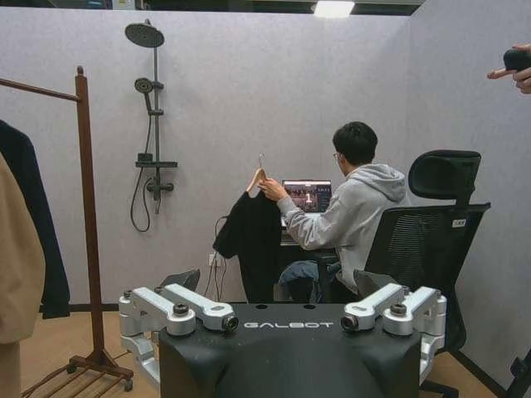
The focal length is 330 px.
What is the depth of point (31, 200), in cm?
104.9
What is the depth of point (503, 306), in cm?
154.5
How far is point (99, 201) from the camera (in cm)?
240.3
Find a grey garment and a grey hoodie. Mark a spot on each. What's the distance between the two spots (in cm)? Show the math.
Grey garment: pixel (304, 269), depth ≈ 169.4 cm
Grey hoodie: pixel (373, 190), depth ≈ 136.2 cm
Difference across the image ≈ 46.8 cm
Depth difference = 169.4 - 136.2 = 33.2 cm
Straight-line distance = sqrt(difference across the image^2 + depth difference^2) = sqrt(46.8^2 + 33.2^2) = 57.4 cm
